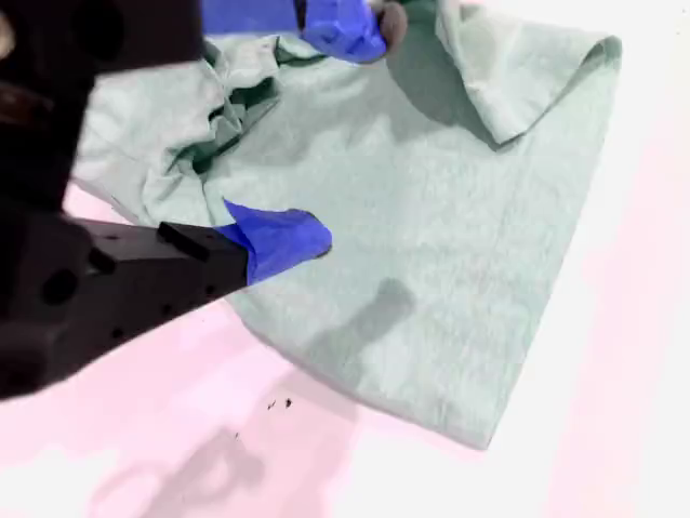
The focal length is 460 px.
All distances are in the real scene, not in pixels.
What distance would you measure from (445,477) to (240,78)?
0.667ft

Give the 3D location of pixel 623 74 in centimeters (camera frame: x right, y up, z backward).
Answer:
(10.5, 7.7, -17.3)

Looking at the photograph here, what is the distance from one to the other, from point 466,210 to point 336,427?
0.311 ft

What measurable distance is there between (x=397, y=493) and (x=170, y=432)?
0.290ft

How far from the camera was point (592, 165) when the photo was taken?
16.4 cm

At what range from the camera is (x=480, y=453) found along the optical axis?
0.145 meters

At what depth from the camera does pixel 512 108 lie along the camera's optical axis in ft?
0.568

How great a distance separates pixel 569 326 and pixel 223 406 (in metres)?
0.126

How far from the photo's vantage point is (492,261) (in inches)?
6.11

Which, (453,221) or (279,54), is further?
(279,54)

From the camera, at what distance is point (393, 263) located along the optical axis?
16.7cm

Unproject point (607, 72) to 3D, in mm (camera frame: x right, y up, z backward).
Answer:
(100, 78, -174)

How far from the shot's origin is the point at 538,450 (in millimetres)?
141

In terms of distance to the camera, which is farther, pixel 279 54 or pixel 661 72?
pixel 279 54

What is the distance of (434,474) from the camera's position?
0.484 feet

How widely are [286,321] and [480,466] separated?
8.5cm

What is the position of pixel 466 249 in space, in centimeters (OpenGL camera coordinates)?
(4.2, 0.4, -15.9)

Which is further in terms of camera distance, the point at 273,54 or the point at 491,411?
the point at 273,54

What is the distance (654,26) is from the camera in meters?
0.175

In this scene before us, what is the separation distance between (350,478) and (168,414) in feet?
0.250

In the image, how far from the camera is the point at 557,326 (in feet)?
0.493
